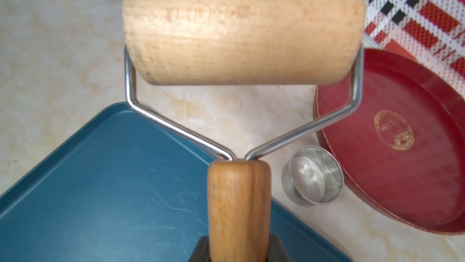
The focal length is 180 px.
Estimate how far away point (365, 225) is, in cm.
24.9
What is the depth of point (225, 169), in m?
0.07
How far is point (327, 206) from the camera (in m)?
0.25
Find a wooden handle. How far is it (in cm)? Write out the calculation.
Location: (204, 34)
Edges: (124, 34), (361, 34)
Size in the image = 361 - 124 = 237 px
Real size ≈ 8.8 cm
Distance from the camera = focal length * real size / size in the image = 180 * 8.8 / 237 = 6.7 cm
